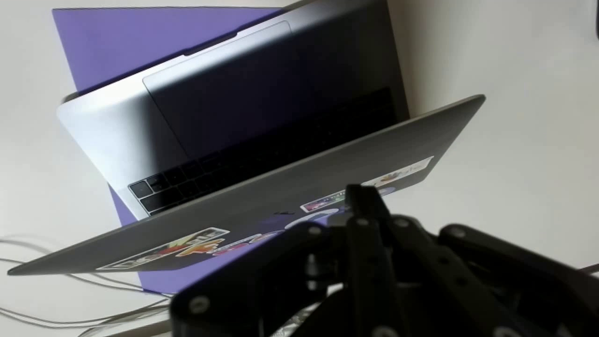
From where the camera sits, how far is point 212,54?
0.29 m

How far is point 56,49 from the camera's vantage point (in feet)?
0.94

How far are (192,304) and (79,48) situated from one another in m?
0.29

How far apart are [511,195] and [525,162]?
0.05 meters

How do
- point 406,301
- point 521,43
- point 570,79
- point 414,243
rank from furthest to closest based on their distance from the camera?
point 570,79 → point 521,43 → point 414,243 → point 406,301

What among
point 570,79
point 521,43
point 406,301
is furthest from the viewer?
point 570,79

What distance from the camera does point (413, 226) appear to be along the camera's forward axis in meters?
0.13

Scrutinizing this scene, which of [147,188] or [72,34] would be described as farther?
[147,188]

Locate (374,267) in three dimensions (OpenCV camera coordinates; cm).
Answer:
(2.0, 2.7, 9.4)

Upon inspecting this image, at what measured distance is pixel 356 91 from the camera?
1.070 feet

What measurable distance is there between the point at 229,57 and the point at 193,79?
0.122ft

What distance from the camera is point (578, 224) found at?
46.8 centimetres

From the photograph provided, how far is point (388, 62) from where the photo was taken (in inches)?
12.45

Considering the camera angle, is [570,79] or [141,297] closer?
[570,79]

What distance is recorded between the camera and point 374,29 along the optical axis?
30.1 cm

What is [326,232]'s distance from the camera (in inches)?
4.74

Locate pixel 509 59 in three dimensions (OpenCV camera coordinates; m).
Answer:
(0.205, -0.110, 0.339)

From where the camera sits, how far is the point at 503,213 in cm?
43.9

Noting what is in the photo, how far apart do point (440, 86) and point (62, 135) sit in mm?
366

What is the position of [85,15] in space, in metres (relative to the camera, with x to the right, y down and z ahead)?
(-0.173, -0.125, 0.275)

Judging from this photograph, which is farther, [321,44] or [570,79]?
[570,79]

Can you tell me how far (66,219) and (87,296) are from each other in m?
0.12

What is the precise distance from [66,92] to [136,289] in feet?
0.81
